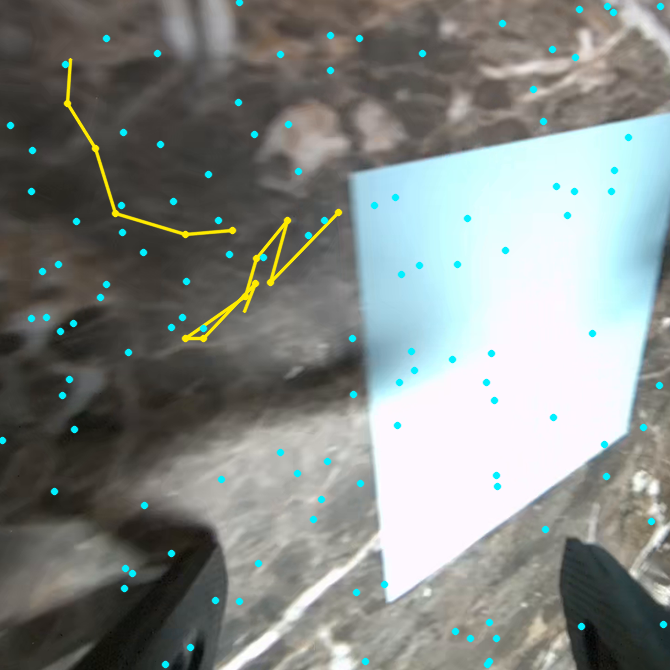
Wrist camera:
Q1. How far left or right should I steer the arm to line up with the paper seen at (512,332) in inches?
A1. right 1.3 inches

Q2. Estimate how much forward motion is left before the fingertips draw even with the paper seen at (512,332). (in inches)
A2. approx. 1.9 inches

